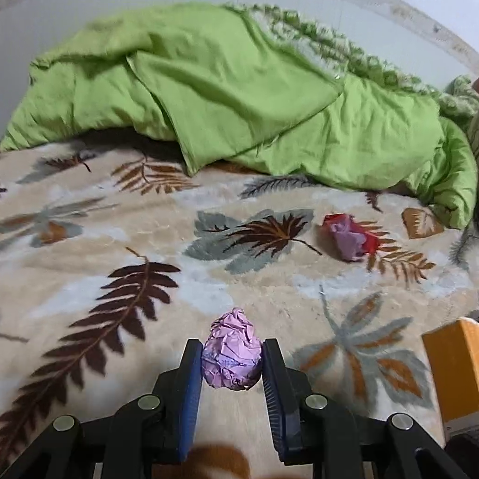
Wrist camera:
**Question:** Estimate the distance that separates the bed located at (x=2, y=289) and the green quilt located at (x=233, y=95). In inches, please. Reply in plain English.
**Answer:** That's roughly 15.8 inches.

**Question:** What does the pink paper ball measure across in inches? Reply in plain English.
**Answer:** My estimate is 1.0 inches.

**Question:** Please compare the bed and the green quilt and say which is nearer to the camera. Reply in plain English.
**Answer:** Going with the bed.

